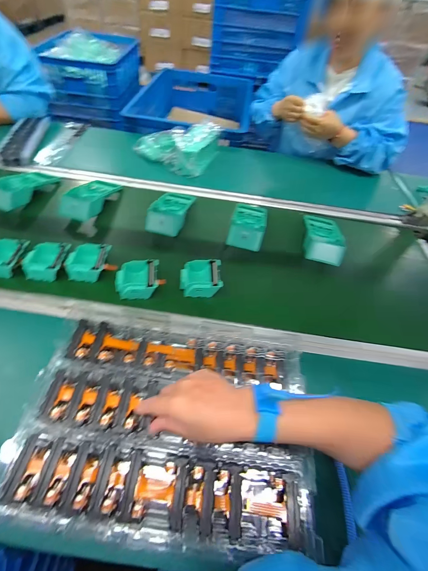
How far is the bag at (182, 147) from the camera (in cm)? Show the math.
Edges: (133, 148), (220, 134)
Real size ≈ 29.2 cm
Apparent size = √((220 - 133)² + (148 - 134)²) = 88 px
Focal length ≈ 260 px
Distance = focal length × real size / apparent size = 260 × 29.2 / 88 = 86.3 cm
